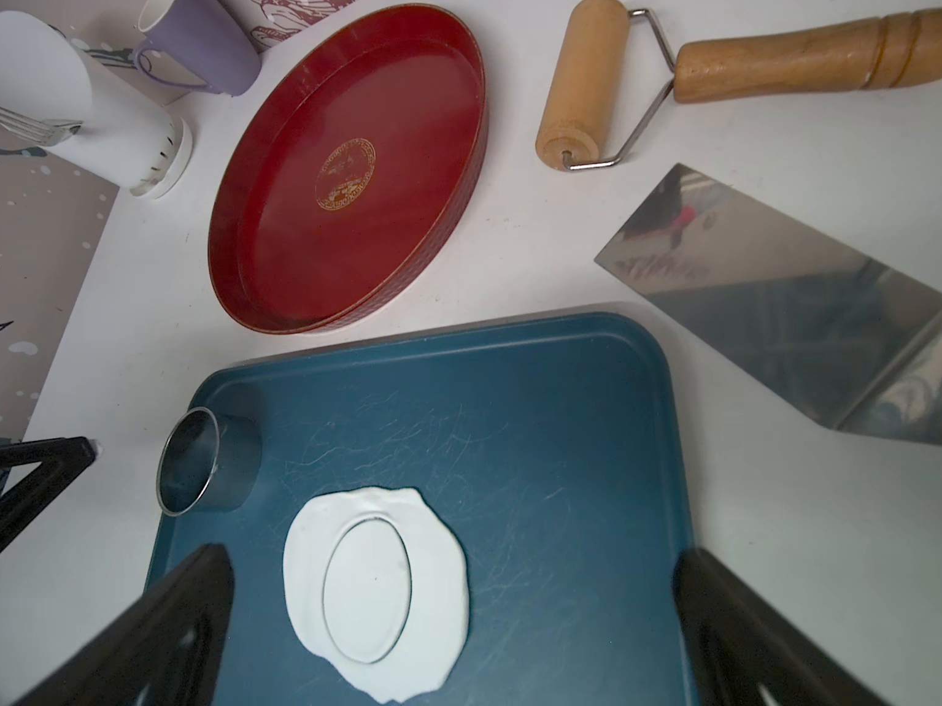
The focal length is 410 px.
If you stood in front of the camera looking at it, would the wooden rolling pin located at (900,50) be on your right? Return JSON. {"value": "no"}
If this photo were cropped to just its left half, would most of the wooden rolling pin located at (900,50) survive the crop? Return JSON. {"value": "no"}
